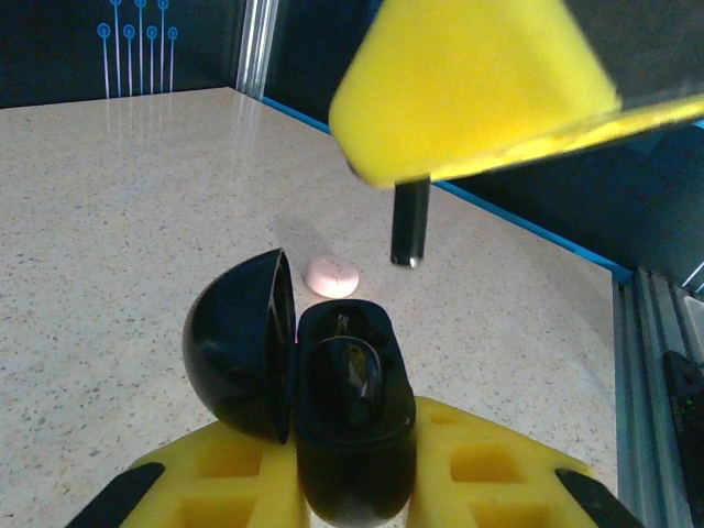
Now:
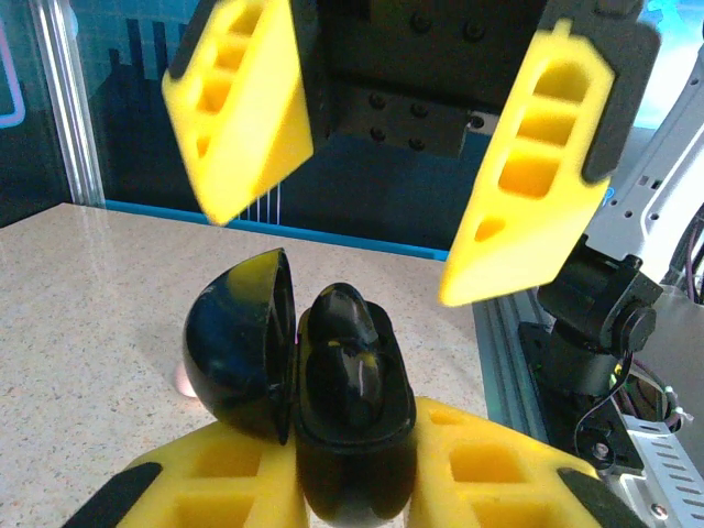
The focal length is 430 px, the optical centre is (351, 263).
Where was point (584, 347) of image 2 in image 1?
out of view
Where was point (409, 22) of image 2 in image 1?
out of view
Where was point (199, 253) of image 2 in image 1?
[342, 169]
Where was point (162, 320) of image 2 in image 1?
[299, 216]
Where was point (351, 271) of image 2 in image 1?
[488, 235]
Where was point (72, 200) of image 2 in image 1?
[235, 87]
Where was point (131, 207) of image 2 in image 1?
[284, 110]
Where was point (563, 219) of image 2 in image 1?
moved
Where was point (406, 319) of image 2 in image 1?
[539, 301]
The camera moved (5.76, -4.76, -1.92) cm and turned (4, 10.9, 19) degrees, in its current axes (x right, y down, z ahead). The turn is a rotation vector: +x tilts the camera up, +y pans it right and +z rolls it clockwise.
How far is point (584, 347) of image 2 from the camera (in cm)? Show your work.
Match in image 1: out of view, so can't triangulate
Depth ≈ 38.6 cm
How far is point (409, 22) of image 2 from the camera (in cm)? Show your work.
Match in image 1: out of view, so can't triangulate
Depth ≈ 12.9 cm
